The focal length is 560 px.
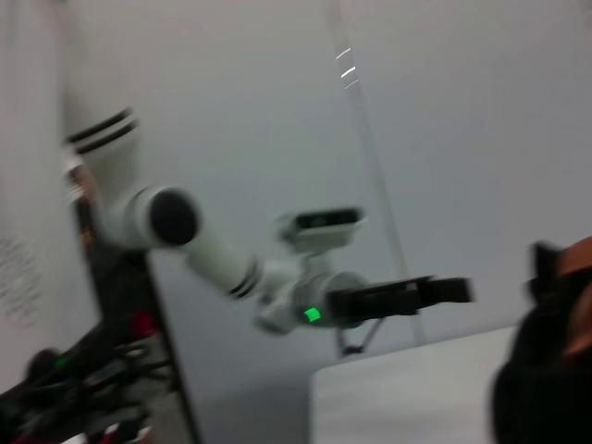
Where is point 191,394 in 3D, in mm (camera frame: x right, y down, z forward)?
(-182, 283, 932)

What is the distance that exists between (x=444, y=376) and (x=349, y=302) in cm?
29.2

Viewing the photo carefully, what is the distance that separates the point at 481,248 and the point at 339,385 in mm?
317

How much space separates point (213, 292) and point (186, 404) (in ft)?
0.634

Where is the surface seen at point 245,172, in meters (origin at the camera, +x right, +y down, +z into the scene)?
(-0.091, -0.082, 0.899)

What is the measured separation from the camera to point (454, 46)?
898mm

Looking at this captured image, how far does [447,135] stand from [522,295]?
28.8cm

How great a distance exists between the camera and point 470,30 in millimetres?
898

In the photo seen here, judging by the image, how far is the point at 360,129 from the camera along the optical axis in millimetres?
900

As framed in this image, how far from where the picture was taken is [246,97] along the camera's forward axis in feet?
2.930

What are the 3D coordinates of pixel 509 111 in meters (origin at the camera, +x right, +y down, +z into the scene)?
(0.331, -0.179, 0.902)

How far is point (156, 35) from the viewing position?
2.906 ft

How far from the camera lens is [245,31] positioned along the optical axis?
889mm

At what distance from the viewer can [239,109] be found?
89.4 centimetres

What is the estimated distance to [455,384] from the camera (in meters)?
0.764

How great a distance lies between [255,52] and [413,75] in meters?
0.253

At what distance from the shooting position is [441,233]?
2.989 ft

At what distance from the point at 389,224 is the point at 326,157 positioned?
150mm
